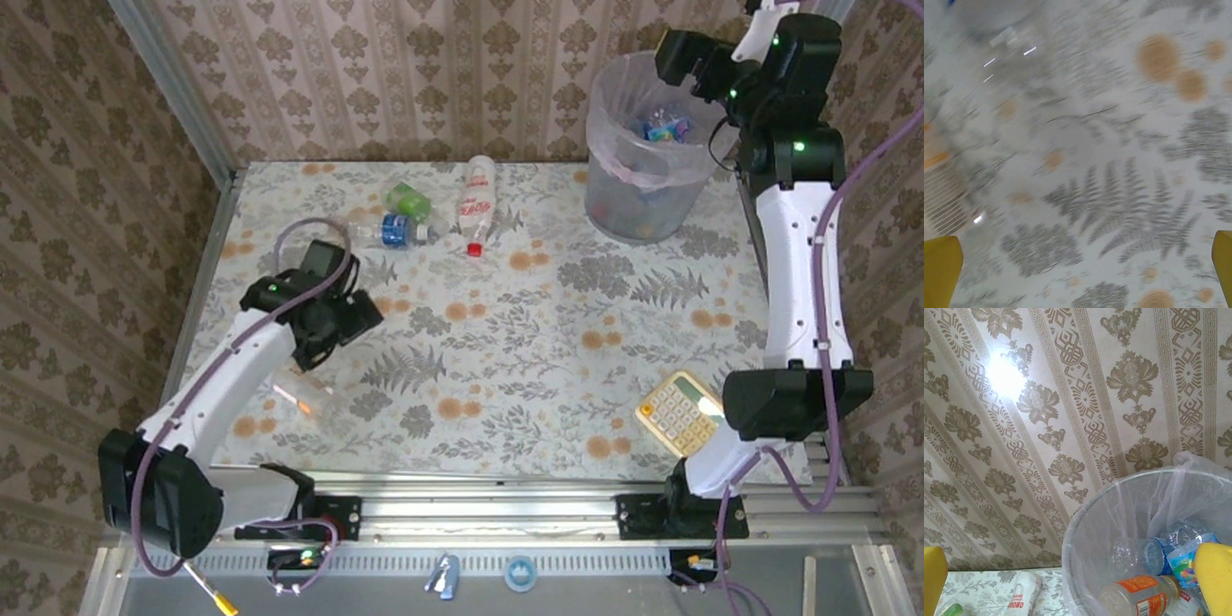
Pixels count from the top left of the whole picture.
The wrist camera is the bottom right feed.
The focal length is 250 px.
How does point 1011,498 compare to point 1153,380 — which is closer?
point 1153,380

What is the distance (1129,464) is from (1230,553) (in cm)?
35.7

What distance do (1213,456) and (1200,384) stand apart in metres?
0.13

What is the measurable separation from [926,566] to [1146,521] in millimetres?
415

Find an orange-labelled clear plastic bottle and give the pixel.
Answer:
[1136,597]

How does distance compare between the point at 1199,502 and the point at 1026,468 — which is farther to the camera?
the point at 1026,468

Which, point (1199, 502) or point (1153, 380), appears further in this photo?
point (1199, 502)

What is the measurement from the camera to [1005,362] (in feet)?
1.13

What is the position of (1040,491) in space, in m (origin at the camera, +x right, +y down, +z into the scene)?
(-0.075, 0.058, 0.498)

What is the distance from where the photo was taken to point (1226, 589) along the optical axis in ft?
0.26

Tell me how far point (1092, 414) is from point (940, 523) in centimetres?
47.8

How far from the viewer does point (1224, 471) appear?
0.36 m

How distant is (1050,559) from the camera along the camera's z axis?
64.7cm

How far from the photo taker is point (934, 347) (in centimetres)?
33.9

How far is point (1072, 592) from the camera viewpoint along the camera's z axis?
28.5 centimetres

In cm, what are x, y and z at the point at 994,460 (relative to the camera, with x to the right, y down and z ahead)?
(-15.4, -0.3, 45.9)

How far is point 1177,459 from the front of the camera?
41.2 cm

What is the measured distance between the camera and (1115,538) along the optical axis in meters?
0.42
